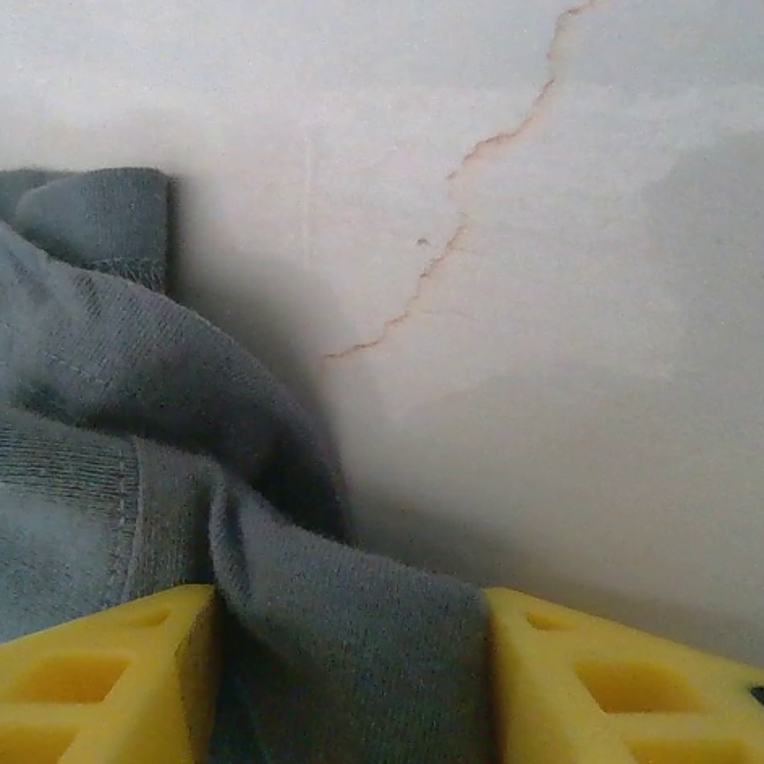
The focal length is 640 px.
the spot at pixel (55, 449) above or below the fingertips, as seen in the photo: above
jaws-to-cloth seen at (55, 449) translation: left 4.3 centimetres / up 2.2 centimetres / forward 1.0 centimetres
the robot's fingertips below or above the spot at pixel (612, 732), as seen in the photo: above
